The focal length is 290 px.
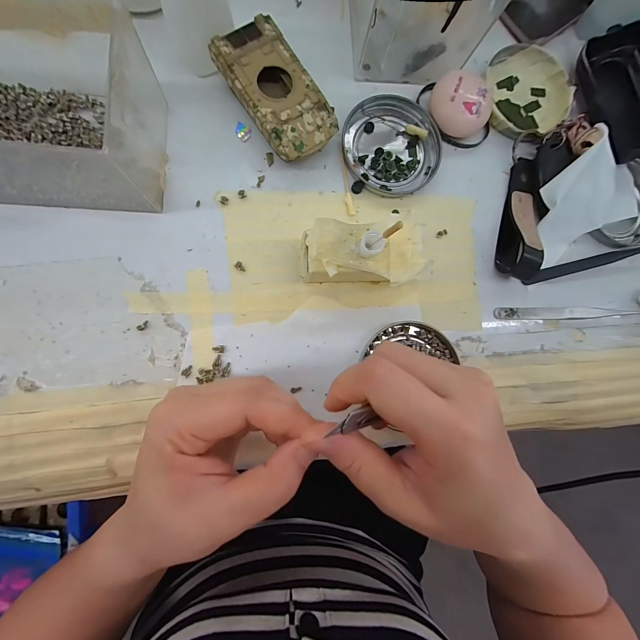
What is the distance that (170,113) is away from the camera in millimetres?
216

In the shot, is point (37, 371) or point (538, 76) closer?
point (37, 371)

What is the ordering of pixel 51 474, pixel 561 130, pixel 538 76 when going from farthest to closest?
pixel 538 76 > pixel 561 130 > pixel 51 474

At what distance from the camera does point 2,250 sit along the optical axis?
0.198 metres

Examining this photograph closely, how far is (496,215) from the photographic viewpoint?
9.66 inches

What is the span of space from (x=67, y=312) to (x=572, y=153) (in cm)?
39.8

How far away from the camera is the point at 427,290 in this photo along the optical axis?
0.763 feet

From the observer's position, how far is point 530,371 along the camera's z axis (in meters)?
0.234

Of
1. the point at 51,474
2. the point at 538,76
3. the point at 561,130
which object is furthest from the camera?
the point at 538,76

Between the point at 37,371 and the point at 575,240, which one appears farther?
the point at 575,240

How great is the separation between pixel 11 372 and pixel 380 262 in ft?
0.842

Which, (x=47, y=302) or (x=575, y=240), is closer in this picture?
(x=47, y=302)

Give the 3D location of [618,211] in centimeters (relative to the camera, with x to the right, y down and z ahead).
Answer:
(25.5, -9.3, 24.9)

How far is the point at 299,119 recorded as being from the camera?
205 mm

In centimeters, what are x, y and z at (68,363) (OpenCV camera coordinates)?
(-17.0, 2.9, 19.7)

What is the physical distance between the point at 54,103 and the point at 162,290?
5.80 inches

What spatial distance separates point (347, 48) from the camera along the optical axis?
24.3 centimetres

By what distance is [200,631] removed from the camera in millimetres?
175

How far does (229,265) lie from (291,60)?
151 mm

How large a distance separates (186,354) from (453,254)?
0.221 metres

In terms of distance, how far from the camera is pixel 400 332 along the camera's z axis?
0.227 m

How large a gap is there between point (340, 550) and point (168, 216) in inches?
12.98

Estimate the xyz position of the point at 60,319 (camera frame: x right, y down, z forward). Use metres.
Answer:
(-0.177, 0.000, 0.199)
